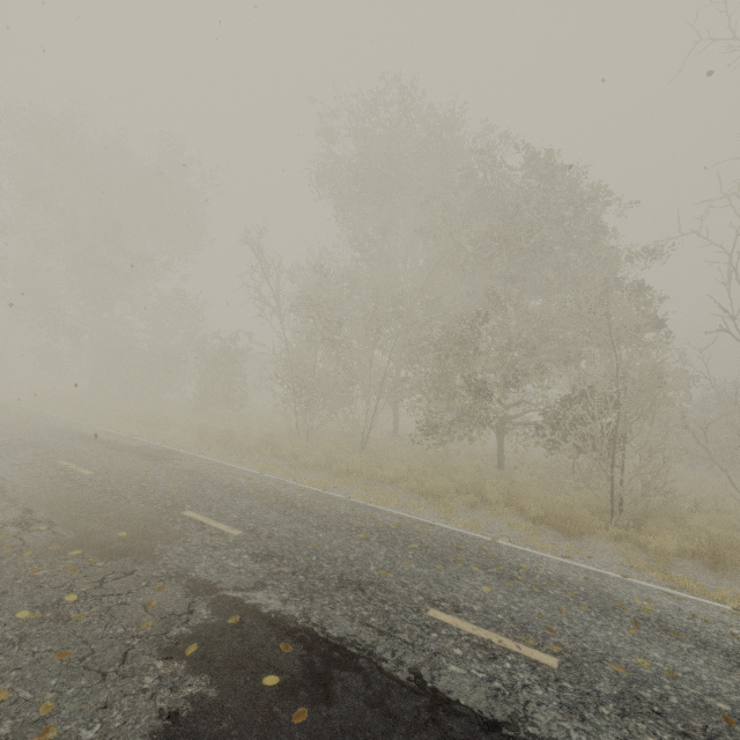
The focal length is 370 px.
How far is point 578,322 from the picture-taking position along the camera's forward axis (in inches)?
477

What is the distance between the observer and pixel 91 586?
4.62 m

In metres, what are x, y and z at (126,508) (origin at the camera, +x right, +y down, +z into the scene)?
(-4.64, 2.64, 7.06)

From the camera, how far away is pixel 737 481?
19.4 m

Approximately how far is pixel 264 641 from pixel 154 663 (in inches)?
40.7

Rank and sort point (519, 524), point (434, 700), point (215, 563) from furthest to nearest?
point (519, 524) → point (215, 563) → point (434, 700)

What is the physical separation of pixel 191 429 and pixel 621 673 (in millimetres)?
17254

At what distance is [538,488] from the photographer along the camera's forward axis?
13.6 m

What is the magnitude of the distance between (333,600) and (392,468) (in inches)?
339

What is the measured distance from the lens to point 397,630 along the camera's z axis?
4.37 meters

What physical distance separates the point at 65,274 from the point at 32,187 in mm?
8562

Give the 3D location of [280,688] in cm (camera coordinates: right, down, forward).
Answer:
(-83, 294, 342)

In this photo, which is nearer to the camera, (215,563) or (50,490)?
(215,563)

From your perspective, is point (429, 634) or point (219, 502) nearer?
point (429, 634)

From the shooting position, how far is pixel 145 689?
3.28 metres

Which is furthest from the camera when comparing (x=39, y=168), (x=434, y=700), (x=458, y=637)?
(x=39, y=168)

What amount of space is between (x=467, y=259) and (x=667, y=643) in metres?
12.4

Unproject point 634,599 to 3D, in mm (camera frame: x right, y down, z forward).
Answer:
(4167, 3620, 5836)

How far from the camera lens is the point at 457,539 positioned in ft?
24.9

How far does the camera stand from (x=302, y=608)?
15.1 ft

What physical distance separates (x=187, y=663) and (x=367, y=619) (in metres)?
1.98

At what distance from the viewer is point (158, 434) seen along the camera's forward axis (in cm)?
1570

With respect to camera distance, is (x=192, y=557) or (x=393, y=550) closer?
(x=192, y=557)
